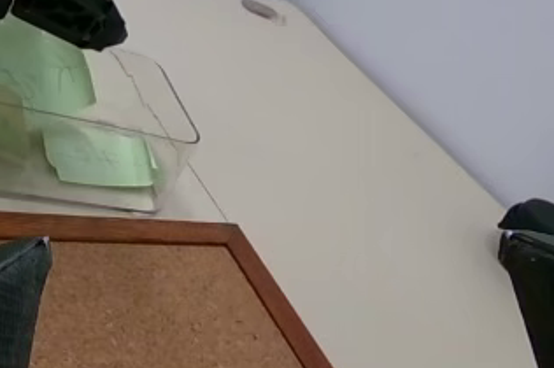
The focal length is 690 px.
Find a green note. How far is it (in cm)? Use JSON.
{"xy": [90, 155], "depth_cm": 37.3}
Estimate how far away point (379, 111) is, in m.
0.748
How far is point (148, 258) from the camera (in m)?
0.365
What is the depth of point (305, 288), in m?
0.409
